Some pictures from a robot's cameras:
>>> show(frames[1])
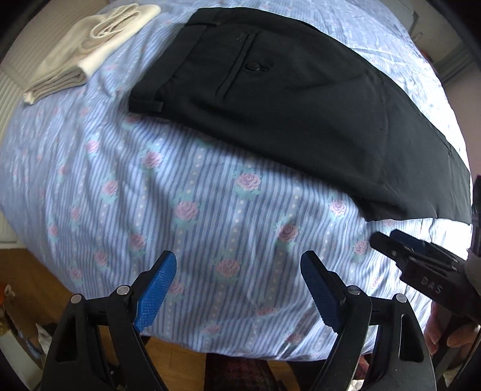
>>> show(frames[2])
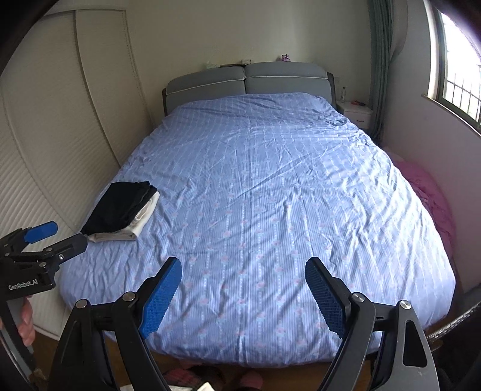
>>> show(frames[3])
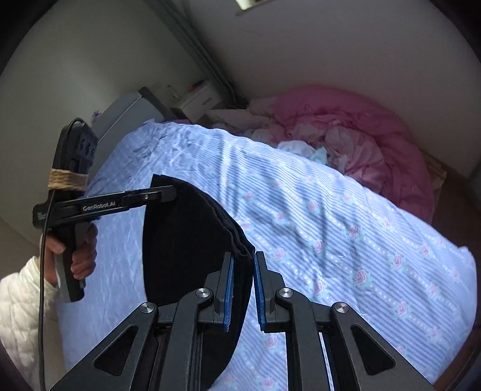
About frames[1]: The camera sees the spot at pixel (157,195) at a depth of 18.0 centimeters.
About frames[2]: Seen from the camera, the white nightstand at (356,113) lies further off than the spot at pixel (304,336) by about 120.2 centimeters.
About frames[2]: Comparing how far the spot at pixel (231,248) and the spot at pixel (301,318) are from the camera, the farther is the spot at pixel (231,248).
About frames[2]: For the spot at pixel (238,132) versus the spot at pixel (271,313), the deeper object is the spot at pixel (238,132).
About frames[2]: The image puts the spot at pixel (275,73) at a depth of 148.4 centimeters.
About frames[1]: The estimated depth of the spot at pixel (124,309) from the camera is 5.5 centimeters.
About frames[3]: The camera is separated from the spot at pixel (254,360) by 19.8 centimeters.
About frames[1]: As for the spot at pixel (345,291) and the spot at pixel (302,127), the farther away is the spot at pixel (302,127).
